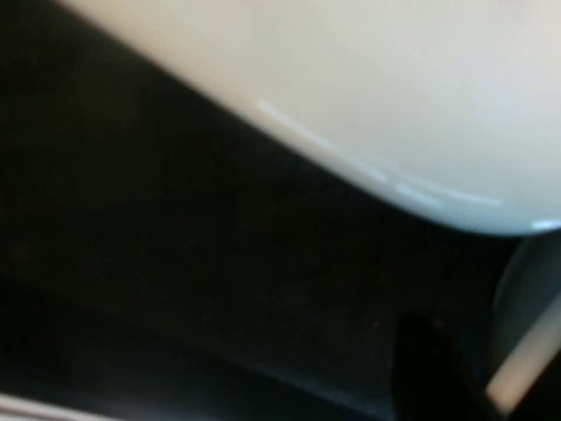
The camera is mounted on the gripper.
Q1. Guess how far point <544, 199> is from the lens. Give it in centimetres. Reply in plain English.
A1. The range from the camera to point <544, 199> is 7.2 cm.

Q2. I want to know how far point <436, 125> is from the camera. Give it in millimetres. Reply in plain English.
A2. Relative to the camera, point <436, 125> sits at a depth of 61 mm.

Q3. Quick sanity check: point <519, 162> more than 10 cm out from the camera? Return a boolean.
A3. False

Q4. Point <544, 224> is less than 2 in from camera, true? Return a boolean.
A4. False

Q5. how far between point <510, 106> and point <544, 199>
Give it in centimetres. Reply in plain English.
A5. distance from point <510, 106> to point <544, 199> is roughly 1.7 cm

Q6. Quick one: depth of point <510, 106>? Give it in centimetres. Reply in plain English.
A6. Point <510, 106> is at a depth of 6.3 cm.

